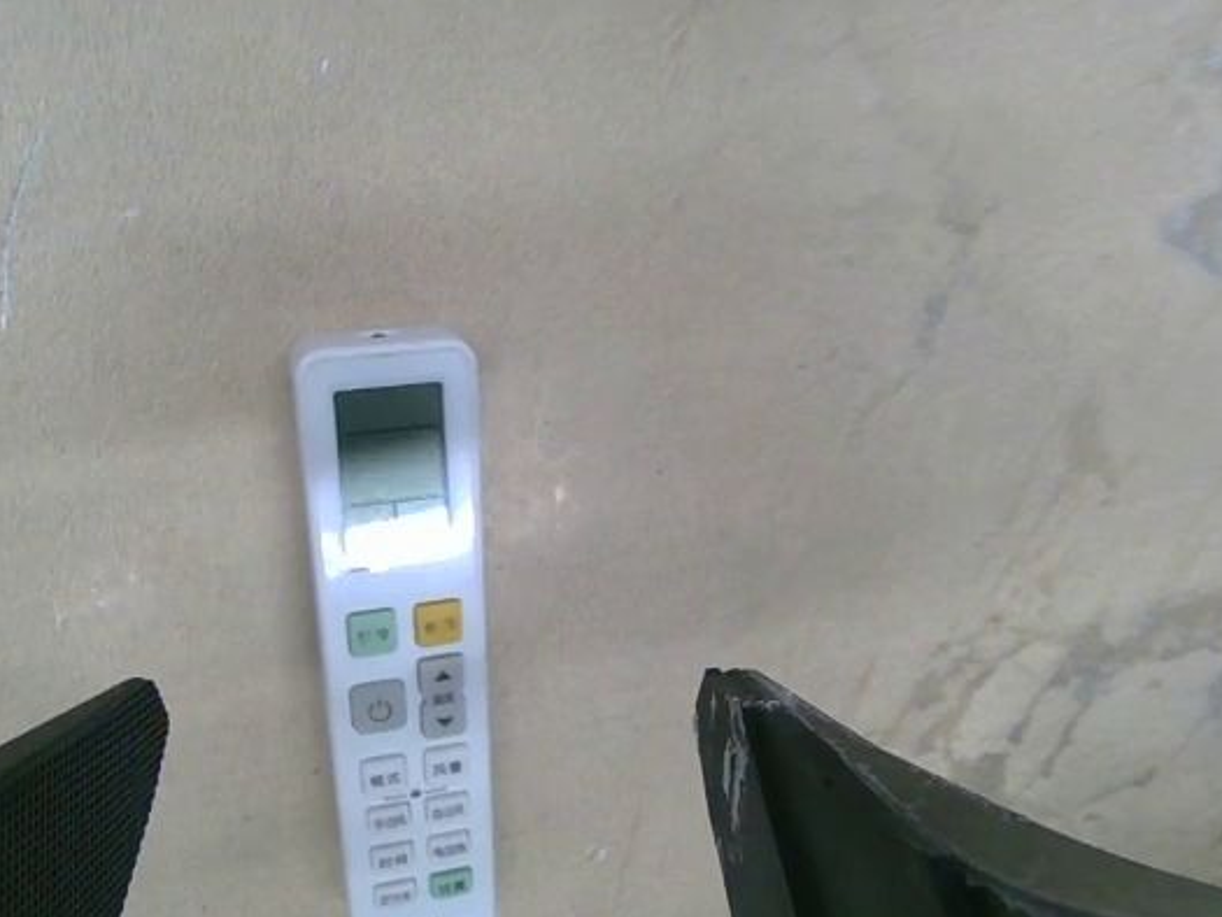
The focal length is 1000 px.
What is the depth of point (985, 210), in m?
0.23
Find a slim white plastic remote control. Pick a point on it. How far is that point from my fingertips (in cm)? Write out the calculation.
Where the fingertips would meet: pixel (443, 687), depth ≈ 14.8 cm
Slim white plastic remote control: pixel (389, 396), depth ≈ 19.4 cm
Forward = object depth − fingertip depth = 19.4 − 14.8 = 4.6 cm
Right of the fingertips ≈ -1.3 cm
Down from the fingertips ≈ -4.9 cm
Distance = √(forward² + right² + down²) = √(4.6² + (-1.3)² + (-4.9)²) = 6.8 cm
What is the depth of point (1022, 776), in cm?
30.7
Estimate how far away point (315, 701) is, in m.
0.23
